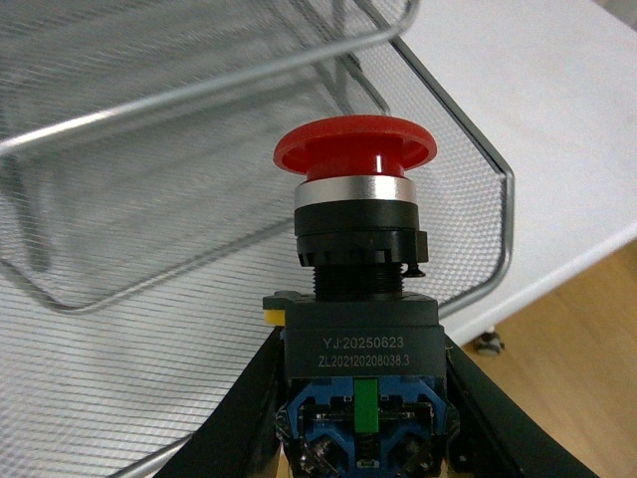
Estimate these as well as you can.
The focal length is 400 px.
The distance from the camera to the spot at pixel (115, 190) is 0.313 m.
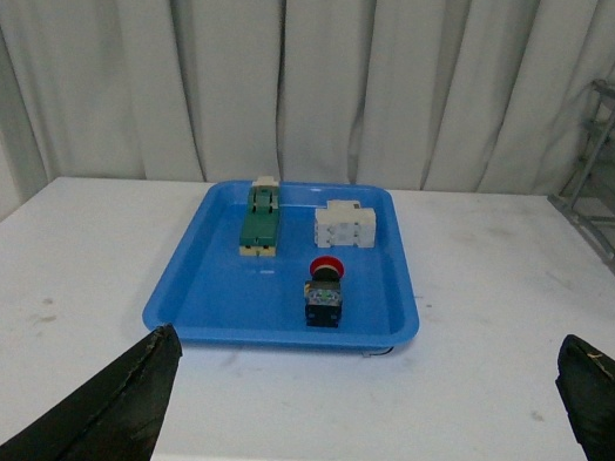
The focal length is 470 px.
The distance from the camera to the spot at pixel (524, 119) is 0.659 m.
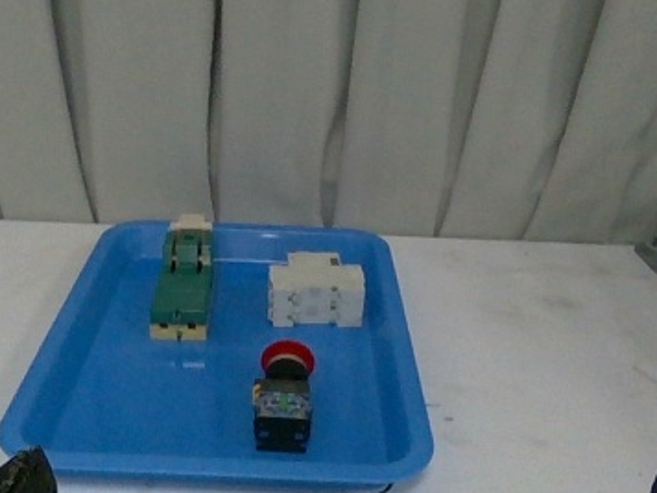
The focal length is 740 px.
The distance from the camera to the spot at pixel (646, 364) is 0.588 m.
